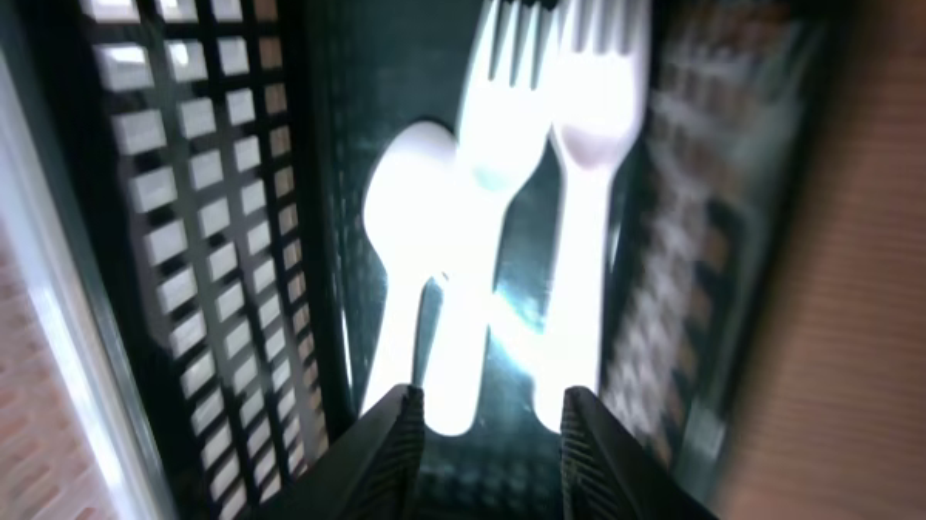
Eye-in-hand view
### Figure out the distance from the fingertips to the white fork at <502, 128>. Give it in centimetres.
8.8 cm

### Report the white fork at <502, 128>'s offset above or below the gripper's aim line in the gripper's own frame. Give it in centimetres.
Up: 3.9 cm

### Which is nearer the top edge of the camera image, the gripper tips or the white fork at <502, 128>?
The white fork at <502, 128>

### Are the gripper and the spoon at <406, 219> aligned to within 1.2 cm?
No

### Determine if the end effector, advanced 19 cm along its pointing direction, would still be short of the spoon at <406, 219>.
No

